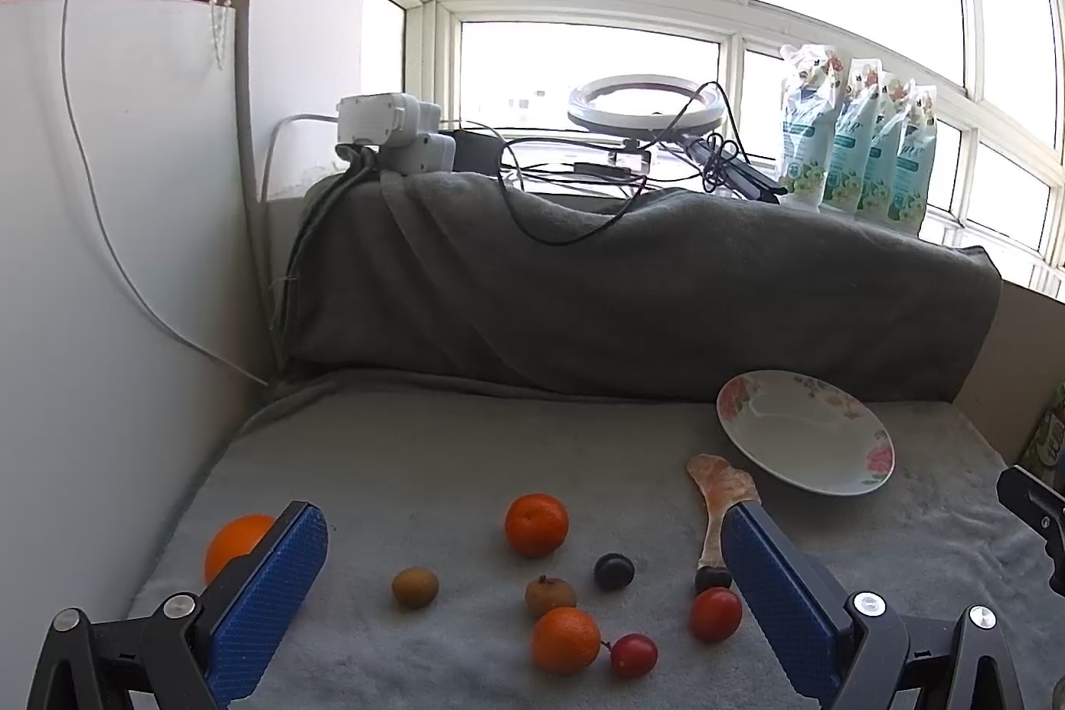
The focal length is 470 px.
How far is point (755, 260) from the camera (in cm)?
35.8
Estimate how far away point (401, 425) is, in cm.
39.7
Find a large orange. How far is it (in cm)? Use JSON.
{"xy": [535, 524], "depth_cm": 27.7}
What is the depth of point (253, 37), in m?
0.302
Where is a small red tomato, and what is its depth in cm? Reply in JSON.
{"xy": [714, 610], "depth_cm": 22.2}
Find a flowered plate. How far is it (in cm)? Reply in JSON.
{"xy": [799, 427], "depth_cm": 39.0}
